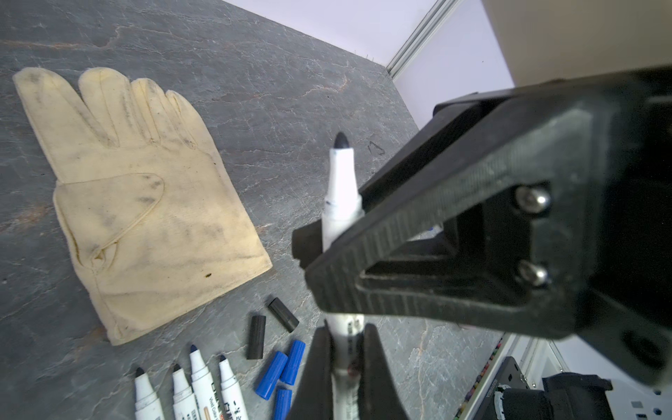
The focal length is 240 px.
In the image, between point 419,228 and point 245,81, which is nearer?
point 419,228

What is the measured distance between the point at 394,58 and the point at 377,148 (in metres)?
0.416

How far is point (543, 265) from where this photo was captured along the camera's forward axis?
0.061 meters

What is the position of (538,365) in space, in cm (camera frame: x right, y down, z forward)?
(40.2, 30.4, 48.0)

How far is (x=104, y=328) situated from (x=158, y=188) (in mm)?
113

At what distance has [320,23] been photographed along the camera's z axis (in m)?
0.541

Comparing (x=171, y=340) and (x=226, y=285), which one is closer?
(x=171, y=340)

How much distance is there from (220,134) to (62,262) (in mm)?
183

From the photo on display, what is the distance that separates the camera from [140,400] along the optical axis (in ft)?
0.534

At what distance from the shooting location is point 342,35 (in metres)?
0.593

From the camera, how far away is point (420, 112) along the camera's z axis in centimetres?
71.7

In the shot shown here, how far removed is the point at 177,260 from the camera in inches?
8.38

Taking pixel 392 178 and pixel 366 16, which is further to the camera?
pixel 366 16

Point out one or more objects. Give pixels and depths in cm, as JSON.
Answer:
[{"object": "black-tipped pen", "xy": [340, 189], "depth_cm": 7.1}]

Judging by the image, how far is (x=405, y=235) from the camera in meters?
0.062

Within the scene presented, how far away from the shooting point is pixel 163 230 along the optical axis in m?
0.218

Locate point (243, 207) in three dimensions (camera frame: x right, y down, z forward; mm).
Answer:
(-111, 1, 269)

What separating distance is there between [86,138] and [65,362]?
16.8 cm
